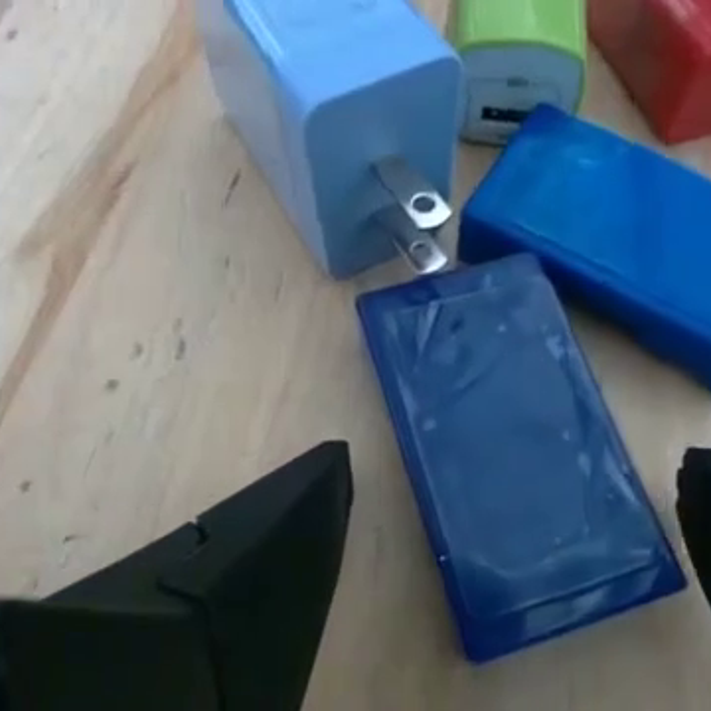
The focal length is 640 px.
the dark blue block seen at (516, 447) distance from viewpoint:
4 in
